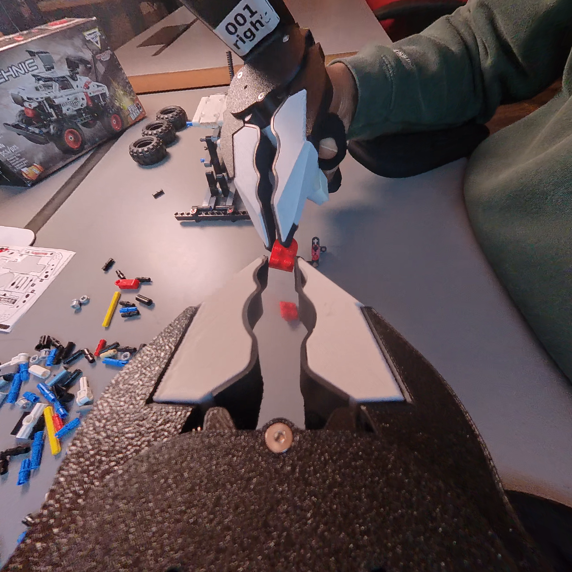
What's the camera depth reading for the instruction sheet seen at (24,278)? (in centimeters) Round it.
28
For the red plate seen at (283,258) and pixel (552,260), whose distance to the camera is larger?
pixel (552,260)
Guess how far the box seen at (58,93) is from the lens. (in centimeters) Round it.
38
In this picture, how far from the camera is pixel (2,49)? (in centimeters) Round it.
33
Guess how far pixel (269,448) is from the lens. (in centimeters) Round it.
5
